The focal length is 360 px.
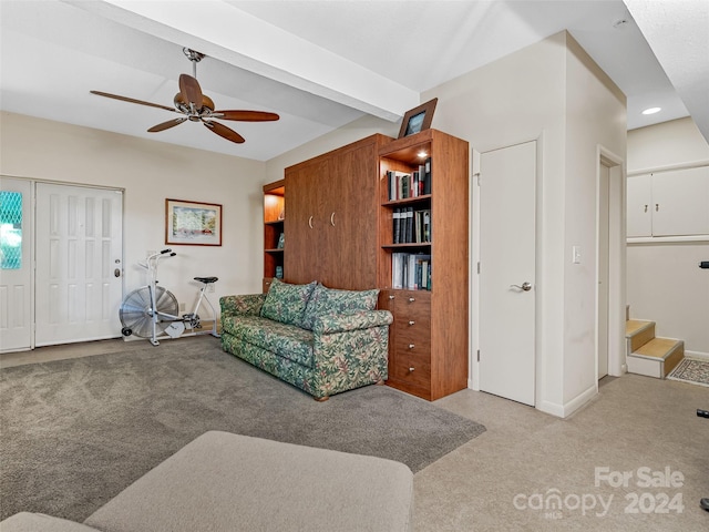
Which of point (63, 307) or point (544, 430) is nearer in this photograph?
point (544, 430)

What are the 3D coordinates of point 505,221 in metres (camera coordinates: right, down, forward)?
(1.18, -0.35, 2.83)

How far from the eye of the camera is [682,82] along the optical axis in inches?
72.8

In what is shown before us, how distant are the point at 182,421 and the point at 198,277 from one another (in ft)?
11.0

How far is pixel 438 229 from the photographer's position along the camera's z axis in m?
2.84

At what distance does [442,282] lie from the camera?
2.88 metres

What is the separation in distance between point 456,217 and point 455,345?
1056 mm

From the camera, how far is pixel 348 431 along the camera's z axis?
2.24 metres

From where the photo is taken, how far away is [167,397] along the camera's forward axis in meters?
2.81

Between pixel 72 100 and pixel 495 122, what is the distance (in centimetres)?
426

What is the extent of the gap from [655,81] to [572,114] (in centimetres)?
134

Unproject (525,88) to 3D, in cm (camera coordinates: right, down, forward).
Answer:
(129, -134, 272)

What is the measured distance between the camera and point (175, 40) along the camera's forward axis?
7.55ft

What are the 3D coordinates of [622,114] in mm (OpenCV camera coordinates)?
(2490, -1407, 3365)

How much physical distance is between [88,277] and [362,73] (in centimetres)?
425

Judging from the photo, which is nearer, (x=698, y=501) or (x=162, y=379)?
(x=698, y=501)

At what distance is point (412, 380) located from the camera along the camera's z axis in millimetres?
2920

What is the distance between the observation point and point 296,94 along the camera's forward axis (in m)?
3.62

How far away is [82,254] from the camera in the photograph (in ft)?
15.2

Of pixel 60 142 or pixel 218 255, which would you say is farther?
pixel 218 255

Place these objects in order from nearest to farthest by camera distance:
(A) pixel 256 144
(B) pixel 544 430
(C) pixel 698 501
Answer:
(C) pixel 698 501 < (B) pixel 544 430 < (A) pixel 256 144

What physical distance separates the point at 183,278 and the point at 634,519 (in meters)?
5.38

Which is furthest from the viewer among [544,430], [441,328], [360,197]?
[360,197]
